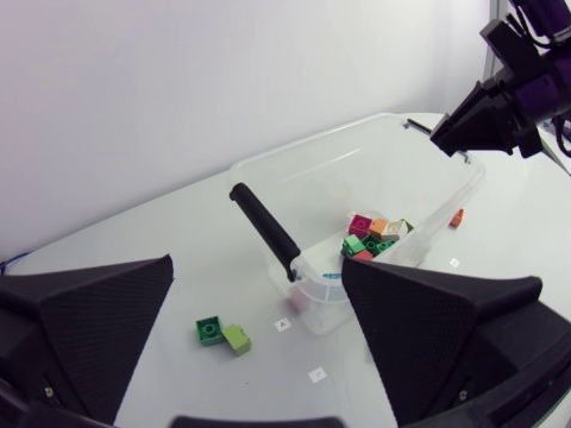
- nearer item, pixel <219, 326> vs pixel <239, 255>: Pixel <219, 326>.
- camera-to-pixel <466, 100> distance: 21.7 cm.
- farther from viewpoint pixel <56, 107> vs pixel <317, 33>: Pixel <317, 33>.
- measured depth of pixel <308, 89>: 60.4 cm.
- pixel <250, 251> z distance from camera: 43.2 cm.
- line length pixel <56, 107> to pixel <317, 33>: 57.6 cm.
